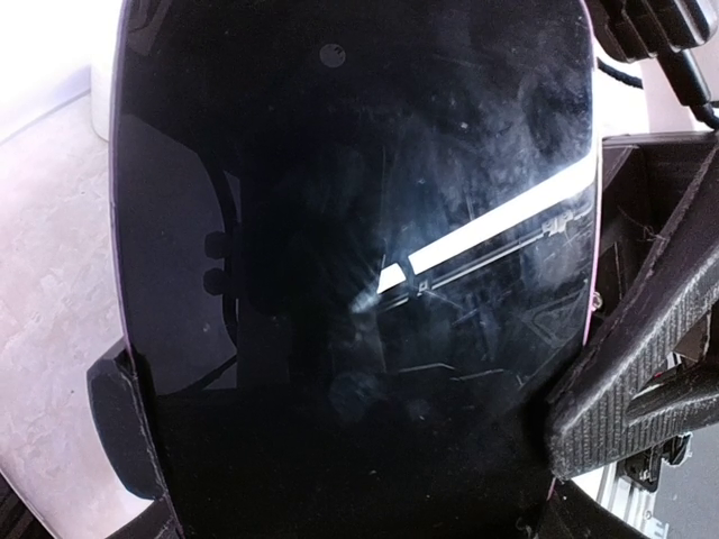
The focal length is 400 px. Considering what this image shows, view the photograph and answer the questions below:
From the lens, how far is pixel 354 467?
56 millimetres

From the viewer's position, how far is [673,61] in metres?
0.066

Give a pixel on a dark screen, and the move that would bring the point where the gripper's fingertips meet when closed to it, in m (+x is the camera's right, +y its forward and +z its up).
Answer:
(360, 225), offset (-0.001, -0.045, 0.056)

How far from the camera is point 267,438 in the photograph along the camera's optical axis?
0.054 meters

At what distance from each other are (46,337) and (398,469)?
0.290 metres

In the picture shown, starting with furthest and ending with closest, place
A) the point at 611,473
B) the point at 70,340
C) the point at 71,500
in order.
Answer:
the point at 611,473
the point at 70,340
the point at 71,500

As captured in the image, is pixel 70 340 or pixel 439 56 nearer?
pixel 439 56

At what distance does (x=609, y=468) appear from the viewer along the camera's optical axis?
309mm

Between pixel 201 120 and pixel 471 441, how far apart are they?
0.060 metres

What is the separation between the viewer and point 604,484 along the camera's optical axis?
29.8 centimetres

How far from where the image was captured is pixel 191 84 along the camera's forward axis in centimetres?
4.4

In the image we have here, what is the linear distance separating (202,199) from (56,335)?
0.913ft

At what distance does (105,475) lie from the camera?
0.194 m

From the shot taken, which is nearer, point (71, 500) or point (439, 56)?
point (439, 56)

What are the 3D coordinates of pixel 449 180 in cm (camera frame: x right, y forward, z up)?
(1.2, 5.0, 1.2)

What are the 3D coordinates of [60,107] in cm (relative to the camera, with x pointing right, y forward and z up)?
(-35.5, 34.7, 19.2)

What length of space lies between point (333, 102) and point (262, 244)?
0.065 ft

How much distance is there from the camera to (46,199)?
0.281m
